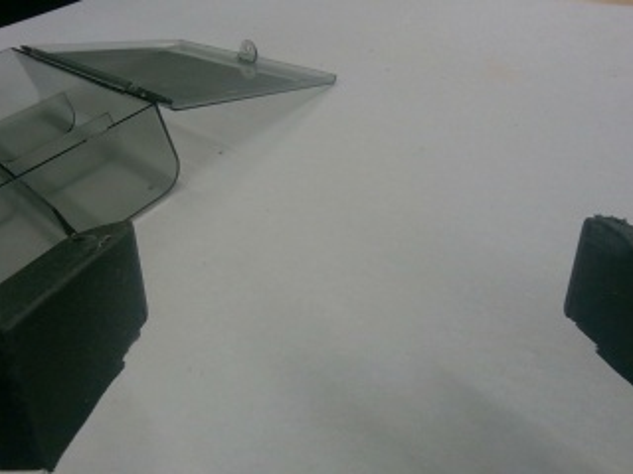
What's the distance to the point at 16,139 from the camera position?
0.287 metres.
Find the box and give the pixel. (Use 'None' if it's out of view.)
54,166
The point at 149,186 and the point at 622,54: which one is nearer to the camera?
The point at 149,186.
